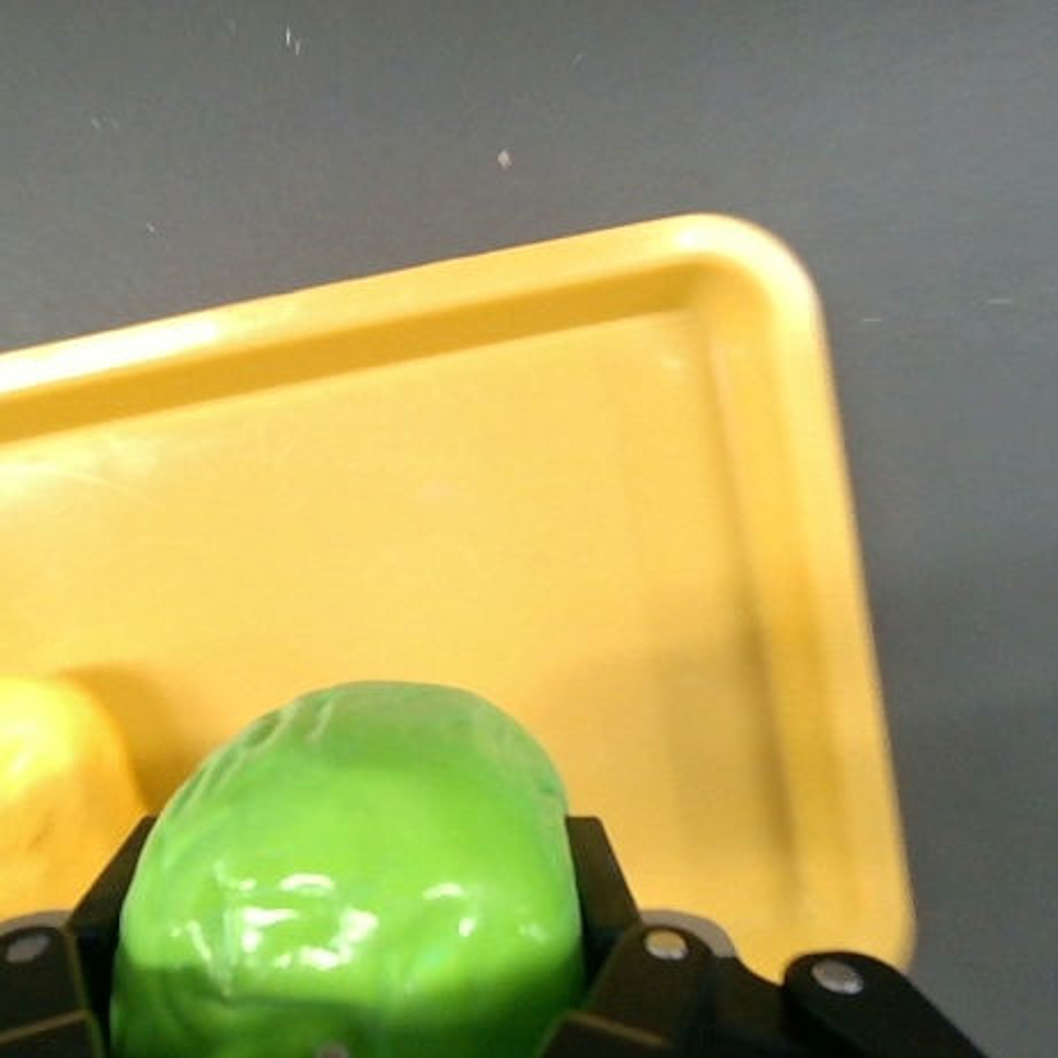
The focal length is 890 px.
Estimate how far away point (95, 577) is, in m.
0.304
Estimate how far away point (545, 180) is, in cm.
29.5
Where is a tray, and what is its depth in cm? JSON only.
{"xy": [428, 529], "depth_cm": 30.3}
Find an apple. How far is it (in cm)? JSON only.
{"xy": [347, 884], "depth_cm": 10.3}
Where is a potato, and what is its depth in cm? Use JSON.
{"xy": [26, 781], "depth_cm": 25.4}
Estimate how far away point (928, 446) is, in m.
0.301
